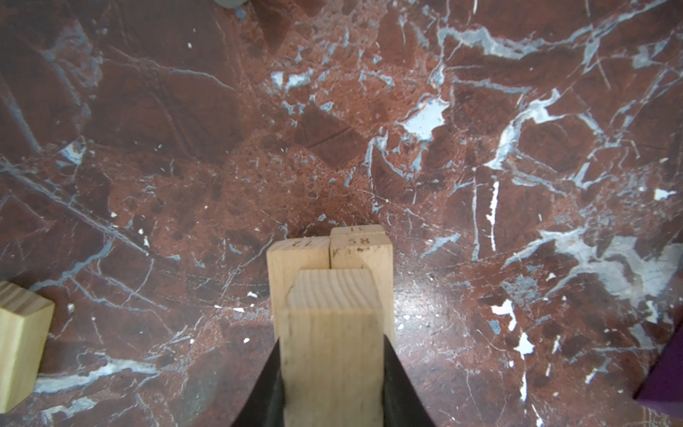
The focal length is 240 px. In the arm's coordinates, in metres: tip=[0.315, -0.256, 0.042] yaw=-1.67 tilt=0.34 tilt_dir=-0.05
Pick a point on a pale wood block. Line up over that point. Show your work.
Pale wood block: at (331, 333)
Spot straight below the gripper: (338, 351)
Gap right in the image ≈ -0.001 m
Gap up in the image ≈ 0.024 m
Image right, in the arm's axes = (cos(yaw), sin(yaw)) = (cos(-1.67), sin(-1.67)) = (-0.099, -0.995)
Image up, in the arm's axes = (-sin(yaw), cos(yaw)) = (0.995, -0.099)
Move = gap right · image right + gap up · image up = -0.001 · (-0.099, -0.995) + 0.024 · (0.995, -0.099) = (0.024, -0.001) m
Goal = tip + move = (0.315, -0.256) + (0.024, -0.001) = (0.339, -0.257) m
Distance to move = √(0.024² + (-0.001)²) = 0.024 m
Lined up to begin with (within 0.02 m)? 0.024 ≥ 0.02, so no
